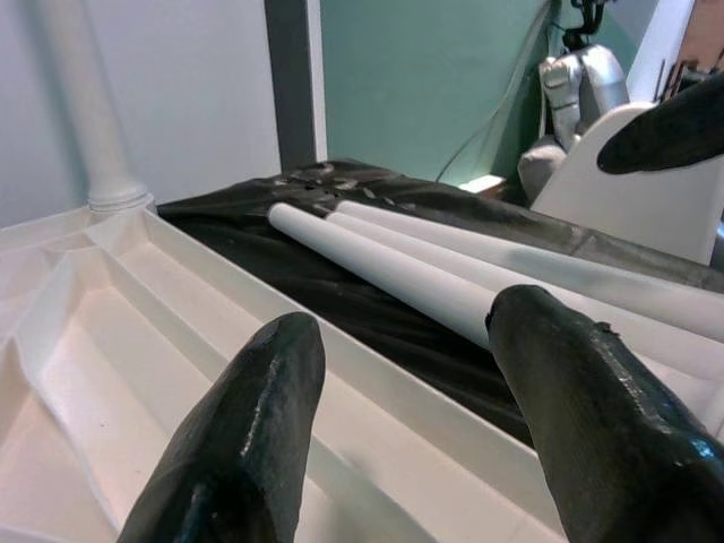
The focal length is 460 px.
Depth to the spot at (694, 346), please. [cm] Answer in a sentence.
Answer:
That's 21.0 cm.
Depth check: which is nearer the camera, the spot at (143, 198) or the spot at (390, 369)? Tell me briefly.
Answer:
Looks like the spot at (390, 369).
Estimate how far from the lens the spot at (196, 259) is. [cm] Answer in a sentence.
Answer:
The spot at (196, 259) sits about 33.7 cm away.
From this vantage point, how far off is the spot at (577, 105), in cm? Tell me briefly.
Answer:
109.2 cm.
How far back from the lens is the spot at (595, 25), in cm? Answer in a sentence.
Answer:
The spot at (595, 25) sits about 106.5 cm away.
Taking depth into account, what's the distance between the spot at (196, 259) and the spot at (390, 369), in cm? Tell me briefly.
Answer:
Roughly 19.7 cm in a straight line.
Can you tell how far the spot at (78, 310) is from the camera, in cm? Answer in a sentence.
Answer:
That's 31.3 cm.
